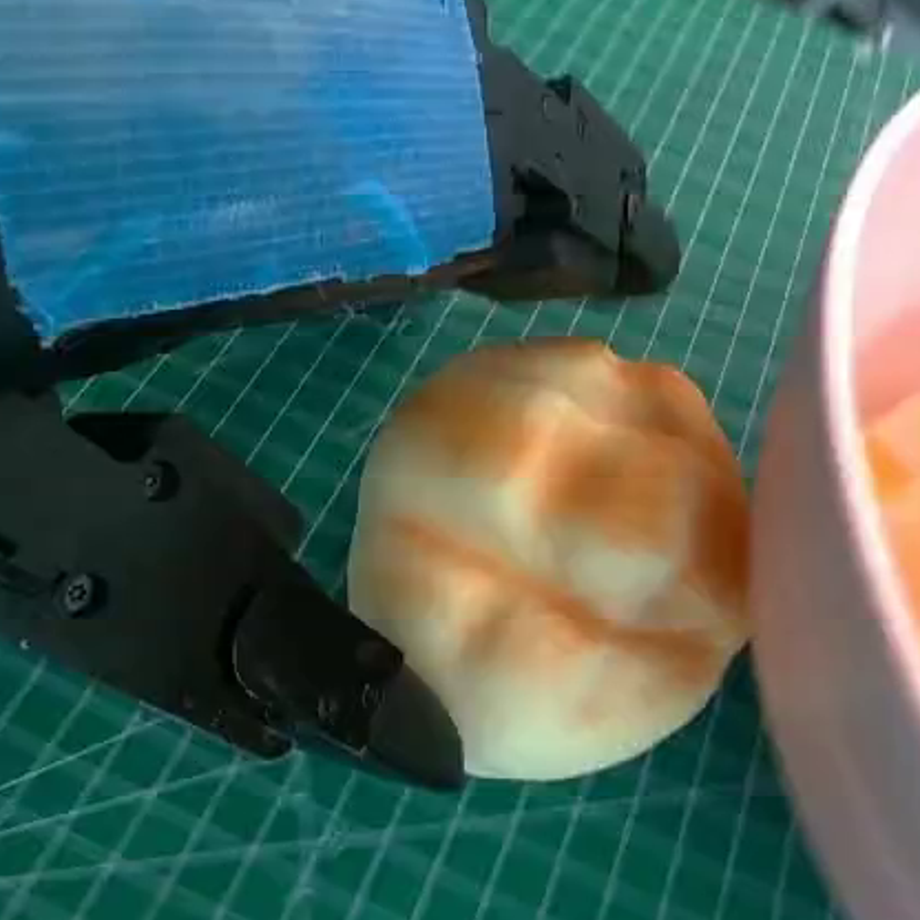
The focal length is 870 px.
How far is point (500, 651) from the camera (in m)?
0.13
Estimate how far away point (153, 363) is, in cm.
19.0
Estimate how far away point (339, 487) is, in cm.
18.2
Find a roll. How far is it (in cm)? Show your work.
Pixel: (545, 551)
Edge pixels: (548, 339), (548, 779)
Span in the image = 779 - 339 = 440 px
Real span ≈ 7.4 cm
Distance from the camera = focal length · real span / span in the image = 870 · 7.4 / 440 = 14.6 cm
